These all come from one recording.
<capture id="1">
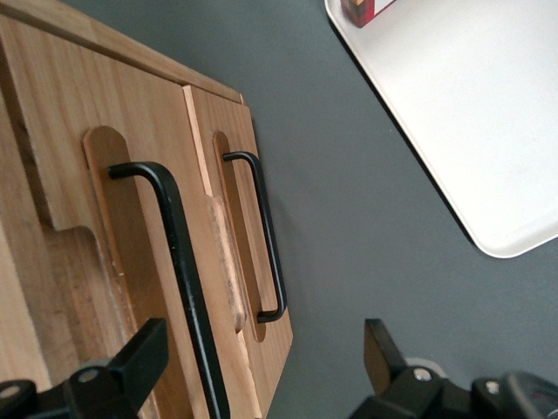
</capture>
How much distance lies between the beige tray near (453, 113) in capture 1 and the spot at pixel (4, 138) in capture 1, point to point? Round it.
40cm
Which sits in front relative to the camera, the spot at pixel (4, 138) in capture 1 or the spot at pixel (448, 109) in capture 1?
The spot at pixel (4, 138) in capture 1
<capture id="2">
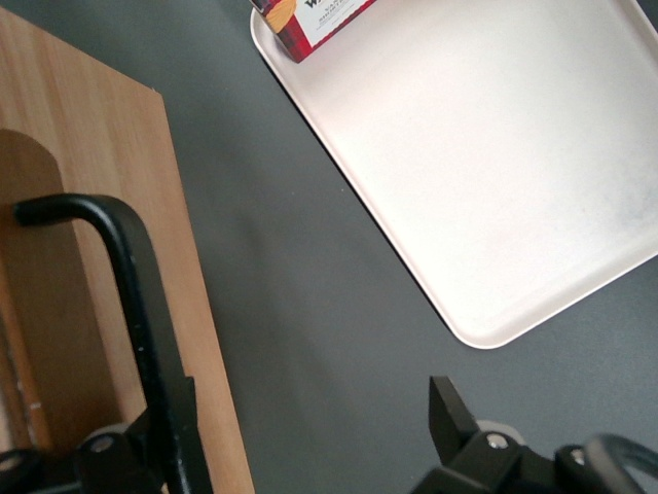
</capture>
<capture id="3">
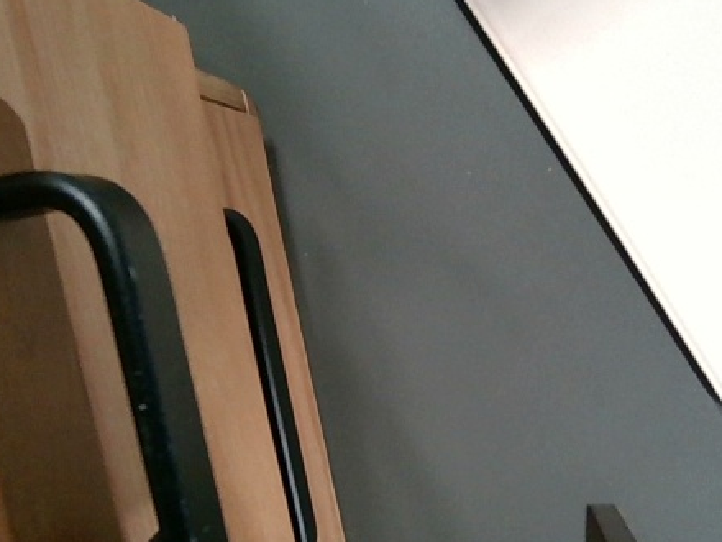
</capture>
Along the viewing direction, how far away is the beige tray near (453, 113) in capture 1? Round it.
38cm
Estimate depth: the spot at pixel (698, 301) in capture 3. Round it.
34cm
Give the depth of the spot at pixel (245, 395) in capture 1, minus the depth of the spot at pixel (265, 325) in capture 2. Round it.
-10cm
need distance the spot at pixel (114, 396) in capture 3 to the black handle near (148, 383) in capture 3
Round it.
5cm
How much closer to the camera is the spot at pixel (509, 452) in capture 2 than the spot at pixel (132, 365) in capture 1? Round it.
2cm
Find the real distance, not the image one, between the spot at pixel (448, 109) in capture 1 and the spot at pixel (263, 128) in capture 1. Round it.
22cm
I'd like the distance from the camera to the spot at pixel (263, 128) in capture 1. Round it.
43cm
